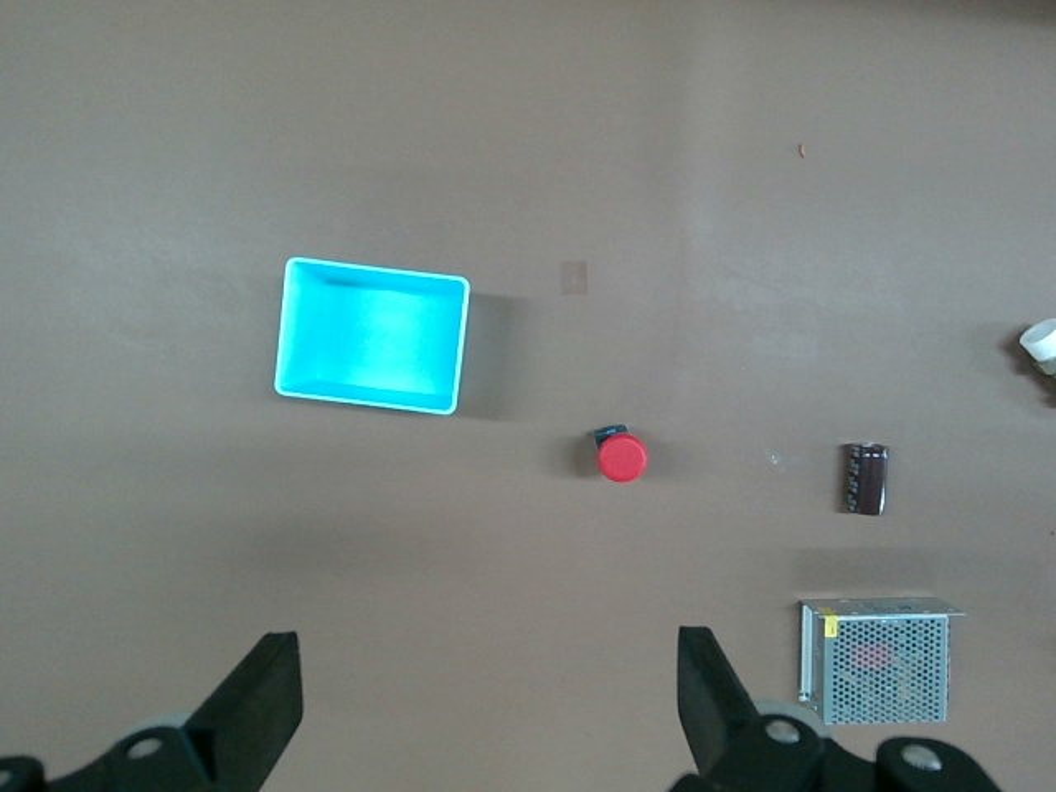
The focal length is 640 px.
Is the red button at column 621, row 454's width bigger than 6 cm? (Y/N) N
